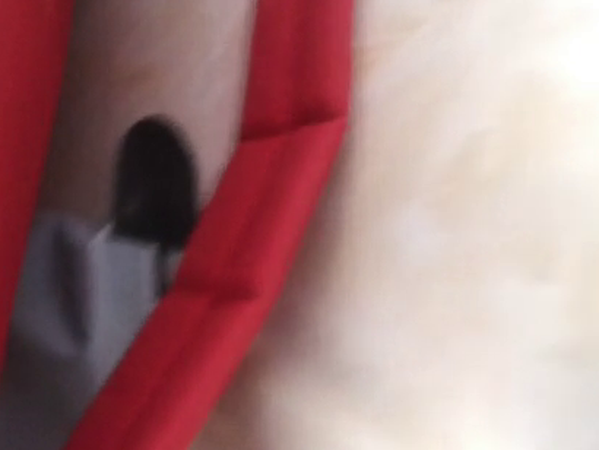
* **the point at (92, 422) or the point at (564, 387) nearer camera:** the point at (564, 387)
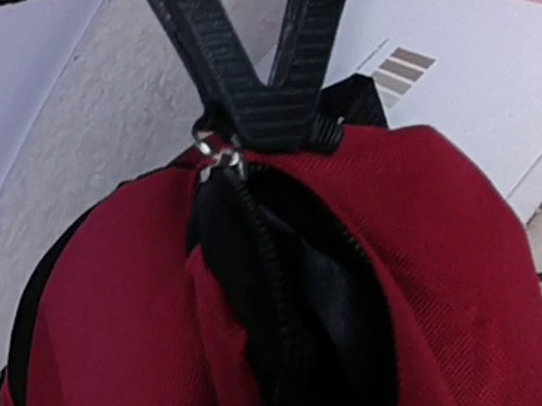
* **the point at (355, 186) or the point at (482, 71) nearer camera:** the point at (355, 186)
